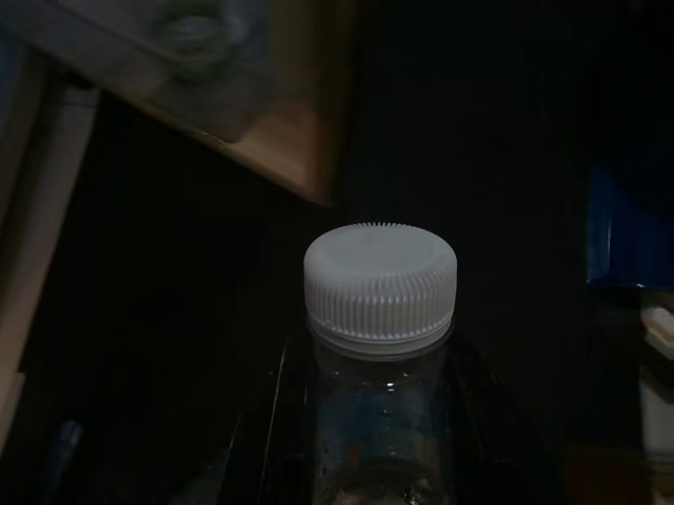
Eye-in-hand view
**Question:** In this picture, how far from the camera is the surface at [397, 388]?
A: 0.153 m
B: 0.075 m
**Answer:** B

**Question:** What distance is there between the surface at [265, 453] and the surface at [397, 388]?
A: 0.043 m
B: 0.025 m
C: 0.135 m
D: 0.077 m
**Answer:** B

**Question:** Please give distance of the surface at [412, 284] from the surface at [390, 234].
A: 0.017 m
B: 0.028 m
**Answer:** A

